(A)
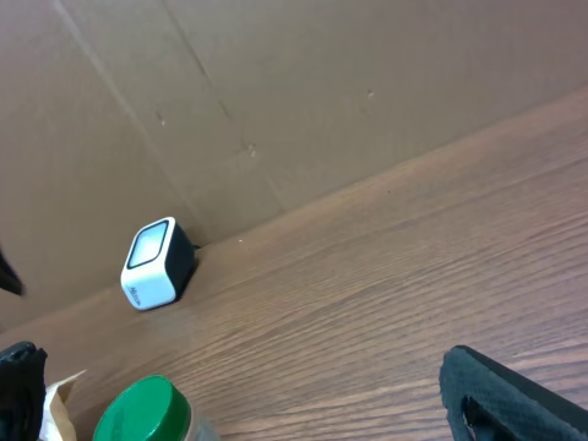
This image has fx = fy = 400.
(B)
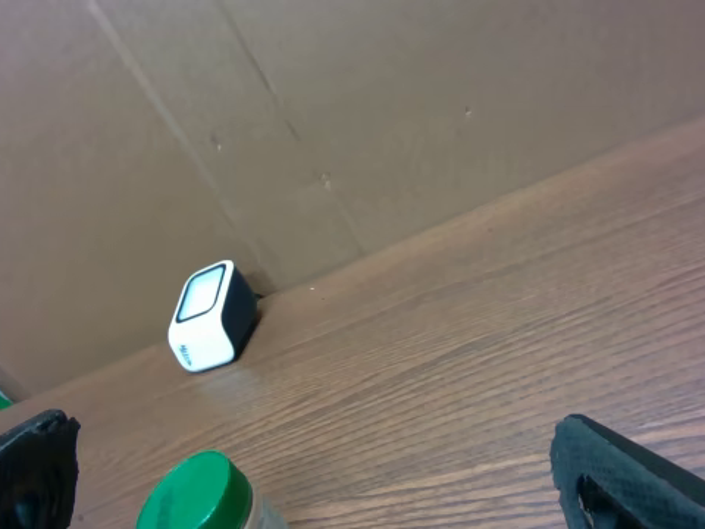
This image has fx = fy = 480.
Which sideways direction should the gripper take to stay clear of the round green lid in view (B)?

right

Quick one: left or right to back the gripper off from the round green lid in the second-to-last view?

right

